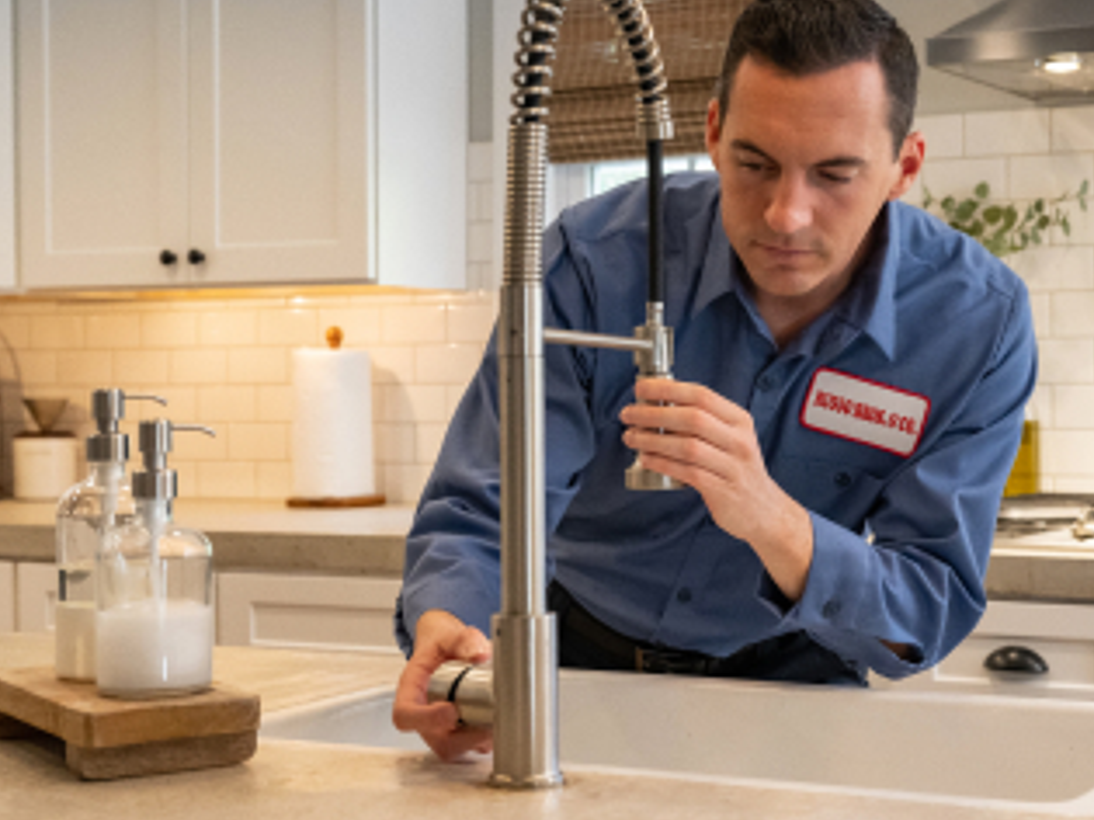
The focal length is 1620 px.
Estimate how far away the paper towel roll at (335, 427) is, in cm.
359.2
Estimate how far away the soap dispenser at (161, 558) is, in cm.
114.2
